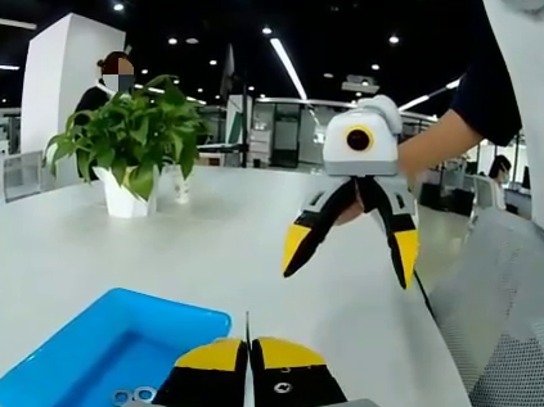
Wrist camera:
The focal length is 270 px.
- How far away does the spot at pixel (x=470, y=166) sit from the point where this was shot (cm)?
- About 432.8 centimeters
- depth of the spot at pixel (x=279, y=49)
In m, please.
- About 4.035 meters
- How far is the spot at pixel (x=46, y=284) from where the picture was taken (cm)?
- About 26.6 centimeters
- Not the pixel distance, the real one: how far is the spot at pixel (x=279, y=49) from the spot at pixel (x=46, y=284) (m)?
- About 4.659 meters
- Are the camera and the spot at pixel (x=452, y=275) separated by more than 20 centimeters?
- Yes
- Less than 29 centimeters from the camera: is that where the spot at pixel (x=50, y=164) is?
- No
